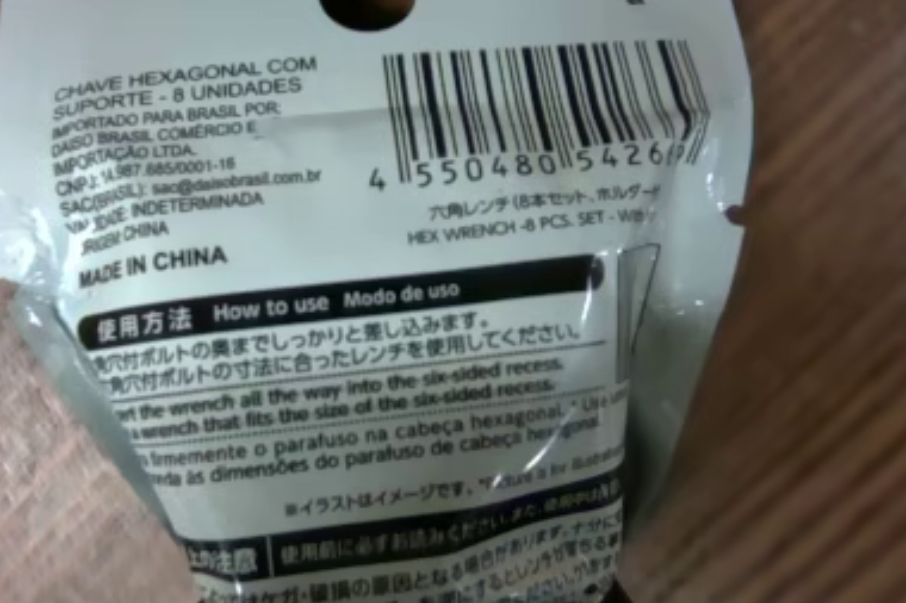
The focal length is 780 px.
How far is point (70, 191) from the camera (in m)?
0.07
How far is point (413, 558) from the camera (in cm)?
6.8
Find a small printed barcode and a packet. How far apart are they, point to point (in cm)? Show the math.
Small printed barcode: at (556, 101), depth ~ 7.2 cm
Packet: at (373, 113), depth ~ 6.9 cm
Offset in the image plane ~ 1.7 cm
Depth offset = 7.2 - 6.9 = 0.3 cm
Distance = sqrt(offset in the image plane**2 + depth offset**2) = sqrt(1.7**2 + 0.3**2) = 1.7 cm
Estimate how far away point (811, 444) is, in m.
0.10
